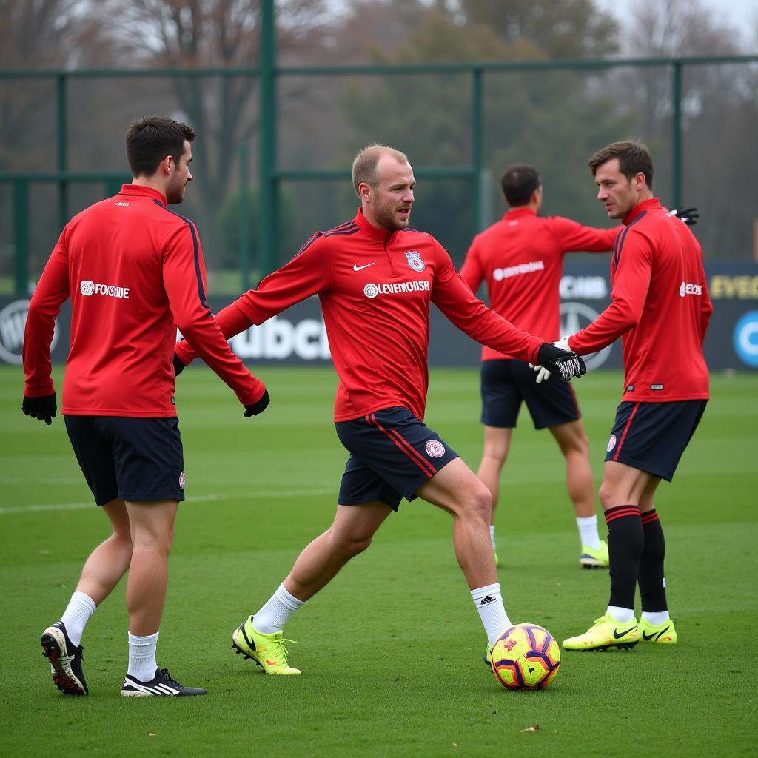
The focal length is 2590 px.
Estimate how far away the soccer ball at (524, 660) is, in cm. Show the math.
Edges: (488, 658), (561, 658)
True span ≈ 29.0 cm
Apparent span = 561 − 488 = 73 px
Depth = focal length × true span / apparent span = 2590 × 29.0 / 73 = 1028.9 cm
